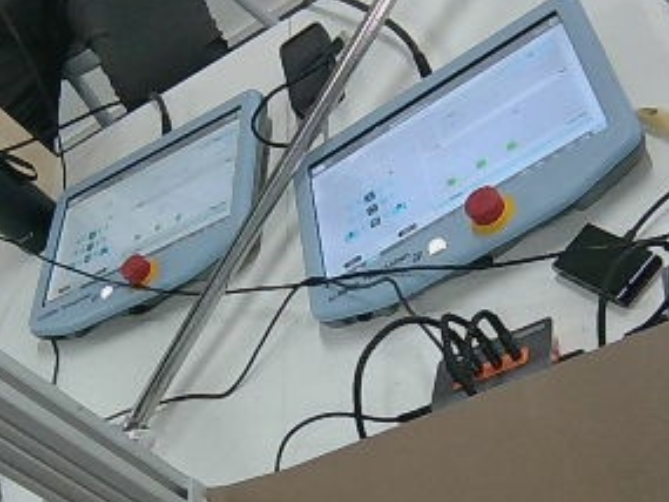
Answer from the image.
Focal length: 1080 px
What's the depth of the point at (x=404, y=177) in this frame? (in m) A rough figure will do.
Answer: 0.93 m.
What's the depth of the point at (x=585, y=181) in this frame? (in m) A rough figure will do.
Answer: 0.80 m.
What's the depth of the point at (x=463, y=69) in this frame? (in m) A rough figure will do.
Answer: 0.97 m.
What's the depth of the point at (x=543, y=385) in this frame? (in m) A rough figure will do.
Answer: 0.62 m.
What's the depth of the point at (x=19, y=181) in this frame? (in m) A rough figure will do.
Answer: 1.26 m.
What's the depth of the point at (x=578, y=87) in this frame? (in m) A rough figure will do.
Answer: 0.87 m.
